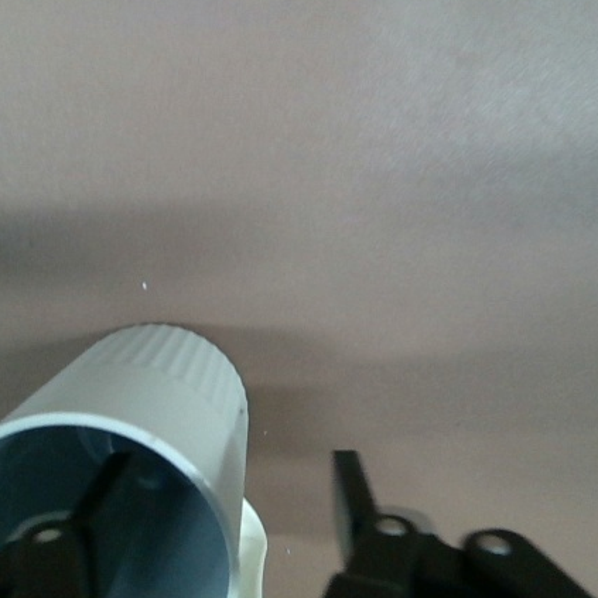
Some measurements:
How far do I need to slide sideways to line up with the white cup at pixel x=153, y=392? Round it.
2 cm to the left to line up with the white cup at pixel x=153, y=392.
